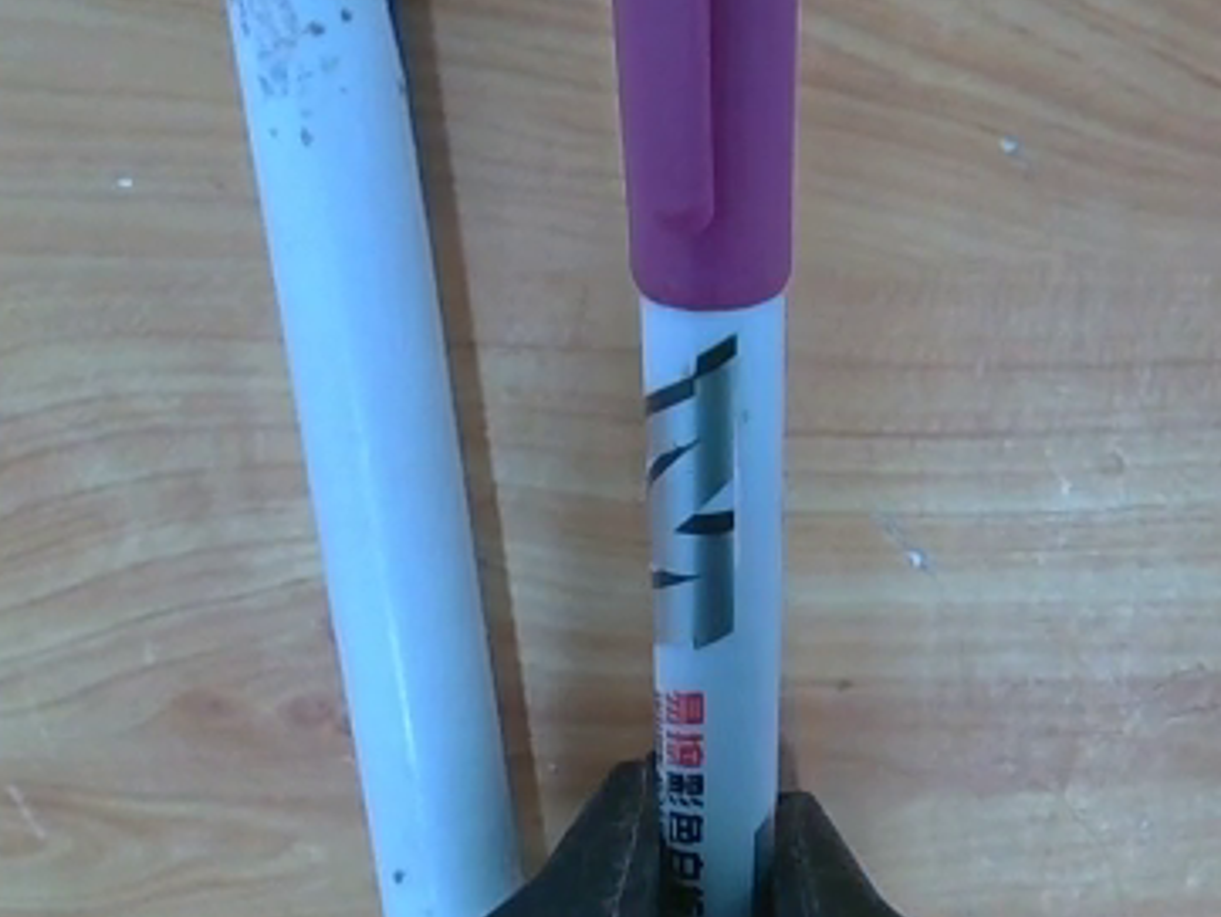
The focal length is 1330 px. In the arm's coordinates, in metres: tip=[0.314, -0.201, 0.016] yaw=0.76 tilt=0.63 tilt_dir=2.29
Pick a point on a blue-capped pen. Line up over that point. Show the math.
Blue-capped pen: pixel (363, 428)
Where the gripper would land: (721, 806)
Error right in the picture ~ -0.034 m
Error up in the picture ~ 0.042 m
Picture right, in the arm's axes = (cos(yaw), sin(yaw)) = (cos(0.76), sin(0.76)) = (0.725, 0.689)
Picture up, in the arm's axes = (-sin(yaw), cos(yaw)) = (-0.689, 0.725)
Move = error right * picture right + error up * picture up = -0.034 * (0.725, 0.689) + 0.042 * (-0.689, 0.725) = (-0.054, 0.007) m
Target = tip + move = (0.314, -0.201) + (-0.054, 0.007) = (0.260, -0.194) m
Distance to move = sqrt((-0.054)**2 + 0.007**2) = 0.054 m
Lined up before the move (within 0.02 m)? 0.054 >= 0.02, so no
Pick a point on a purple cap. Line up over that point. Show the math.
Purple cap: pixel (708, 21)
Where the gripper would land: (721, 806)
Error right in the picture ~ -0.002 m
Error up in the picture ~ 0.074 m
Picture right, in the arm's axes = (cos(yaw), sin(yaw)) = (cos(0.76), sin(0.76)) = (0.725, 0.689)
Picture up, in the arm's axes = (-sin(yaw), cos(yaw)) = (-0.689, 0.725)
Move = error right * picture right + error up * picture up = -0.002 * (0.725, 0.689) + 0.074 * (-0.689, 0.725) = (-0.052, 0.052) m
Target = tip + move = (0.314, -0.201) + (-0.052, 0.052) = (0.262, -0.149) m
Distance to move = sqrt((-0.052)**2 + 0.052**2) = 0.074 m
Lined up before the move (within 0.02 m)? 0.074 >= 0.02, so no
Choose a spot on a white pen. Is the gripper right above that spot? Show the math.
White pen: pixel (701, 495)
Where the gripper would land: (721, 806)
Error right in the picture ~ -0.002 m
Error up in the picture ~ 0.039 m
Picture right, in the arm's axes = (cos(yaw), sin(yaw)) = (cos(0.76), sin(0.76)) = (0.725, 0.689)
Picture up, in the arm's axes = (-sin(yaw), cos(yaw)) = (-0.689, 0.725)
Move = error right * picture right + error up * picture up = -0.002 * (0.725, 0.689) + 0.039 * (-0.689, 0.725) = (-0.028, 0.027) m
Target = tip + move = (0.314, -0.201) + (-0.028, 0.027) = (0.286, -0.174) m
Distance to move = sqrt((-0.028)**2 + 0.027**2) = 0.039 m
Lined up (within 0.02 m)? 0.039 >= 0.02, so no
